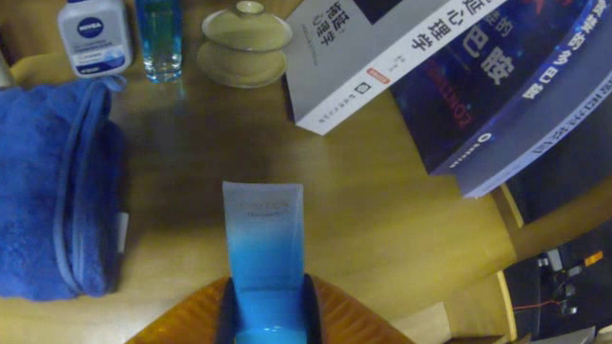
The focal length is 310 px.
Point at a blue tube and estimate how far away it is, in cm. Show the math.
Position in the image: (263, 257)
Edges: (231, 278), (304, 276)
Size in pixels = √((304 − 231)² + (278 − 276)²) = 73 px
True size ≈ 3.5 cm
Distance from the camera = focal length × true size / size in pixels = 310 × 3.5 / 73 = 14.9 cm
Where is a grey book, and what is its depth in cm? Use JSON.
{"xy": [409, 20], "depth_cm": 17.4}
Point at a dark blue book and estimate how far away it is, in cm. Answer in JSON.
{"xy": [519, 86], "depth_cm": 16.3}
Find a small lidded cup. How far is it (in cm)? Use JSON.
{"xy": [246, 44], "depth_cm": 24.2}
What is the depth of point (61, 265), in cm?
13.4
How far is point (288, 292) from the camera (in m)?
0.138
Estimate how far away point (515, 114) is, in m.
0.186
